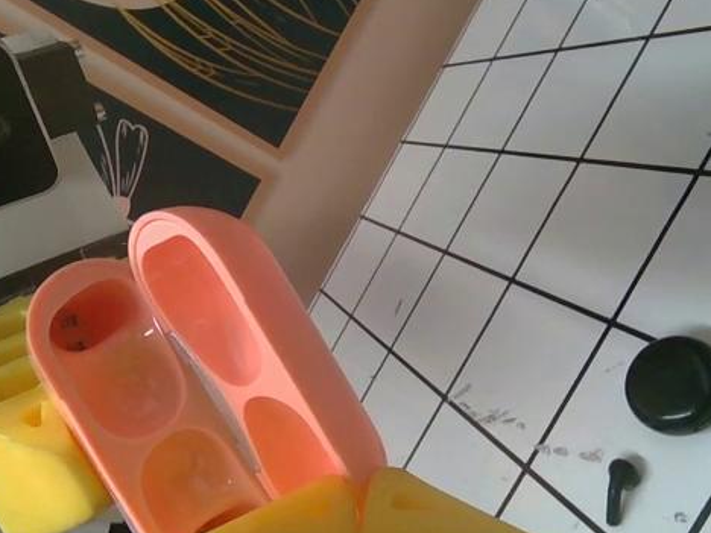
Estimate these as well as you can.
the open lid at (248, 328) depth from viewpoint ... 89 millimetres
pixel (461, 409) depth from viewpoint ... 427 millimetres
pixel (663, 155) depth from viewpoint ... 378 millimetres
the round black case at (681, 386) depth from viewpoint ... 282 millimetres
